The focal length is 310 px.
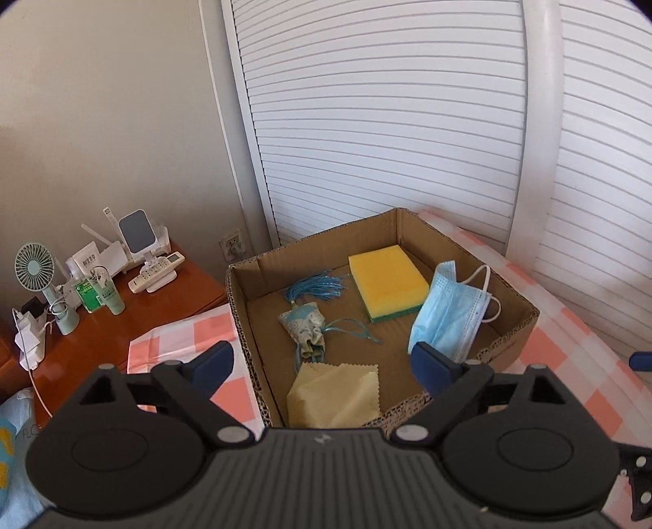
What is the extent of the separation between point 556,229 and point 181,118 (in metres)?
0.869

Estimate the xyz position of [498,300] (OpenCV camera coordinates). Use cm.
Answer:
(17.6, 2.9, 26.9)

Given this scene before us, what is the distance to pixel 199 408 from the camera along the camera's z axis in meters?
0.068

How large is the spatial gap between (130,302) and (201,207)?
0.410m

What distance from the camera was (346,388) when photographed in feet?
0.851

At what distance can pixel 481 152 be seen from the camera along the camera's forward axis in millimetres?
395

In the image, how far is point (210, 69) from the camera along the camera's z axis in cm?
66.8

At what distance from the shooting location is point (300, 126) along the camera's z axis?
654mm

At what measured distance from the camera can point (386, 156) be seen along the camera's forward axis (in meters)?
0.534

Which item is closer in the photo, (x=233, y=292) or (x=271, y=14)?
(x=233, y=292)

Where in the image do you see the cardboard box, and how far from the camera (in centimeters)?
(526, 322), 21.7 centimeters

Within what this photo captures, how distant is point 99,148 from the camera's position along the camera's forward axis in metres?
0.560

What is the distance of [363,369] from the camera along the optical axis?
27.6cm

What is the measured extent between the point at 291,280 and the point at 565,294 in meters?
0.415

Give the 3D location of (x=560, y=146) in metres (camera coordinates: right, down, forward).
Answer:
(0.299, -0.157, 0.270)

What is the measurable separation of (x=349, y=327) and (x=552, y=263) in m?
0.321

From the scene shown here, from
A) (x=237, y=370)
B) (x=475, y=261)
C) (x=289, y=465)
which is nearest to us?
(x=289, y=465)

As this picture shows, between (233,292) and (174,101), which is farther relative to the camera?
(174,101)
